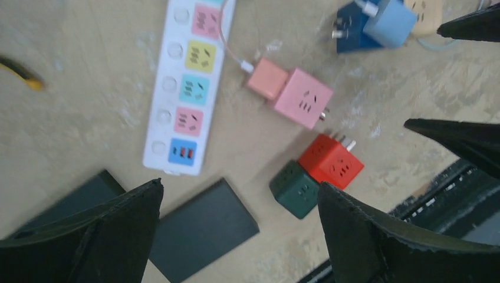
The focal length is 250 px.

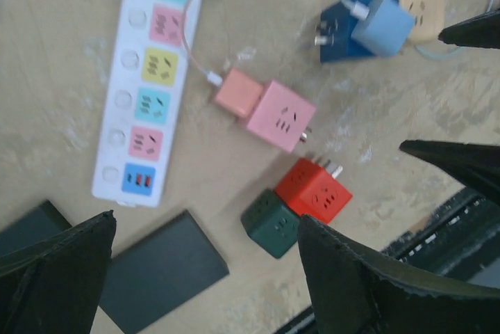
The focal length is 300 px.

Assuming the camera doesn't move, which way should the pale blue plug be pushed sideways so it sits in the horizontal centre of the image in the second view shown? left
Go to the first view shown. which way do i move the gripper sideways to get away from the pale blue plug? left
